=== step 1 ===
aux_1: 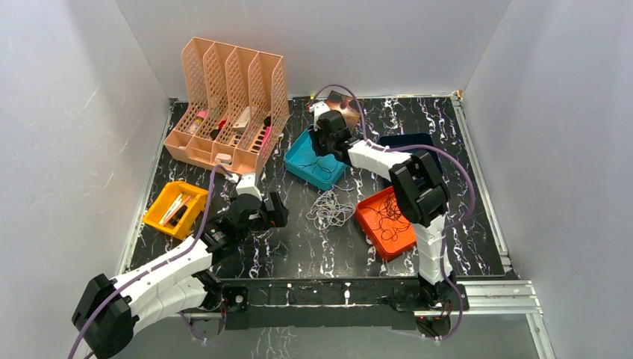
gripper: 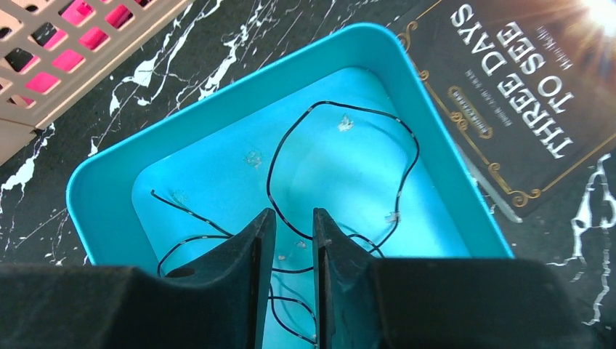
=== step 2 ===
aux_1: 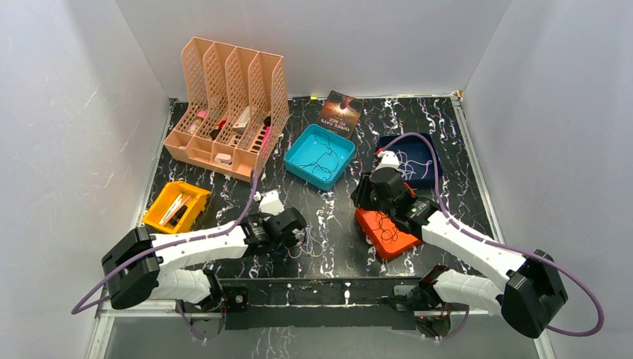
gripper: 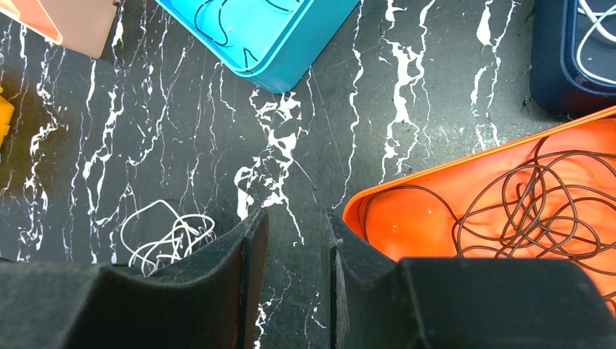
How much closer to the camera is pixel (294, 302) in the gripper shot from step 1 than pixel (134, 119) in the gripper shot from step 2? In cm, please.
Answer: 14.5
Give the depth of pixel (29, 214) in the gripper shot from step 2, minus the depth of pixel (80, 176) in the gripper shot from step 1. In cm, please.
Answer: 25.6
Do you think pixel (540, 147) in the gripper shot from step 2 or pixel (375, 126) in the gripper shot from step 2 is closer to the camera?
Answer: pixel (540, 147) in the gripper shot from step 2
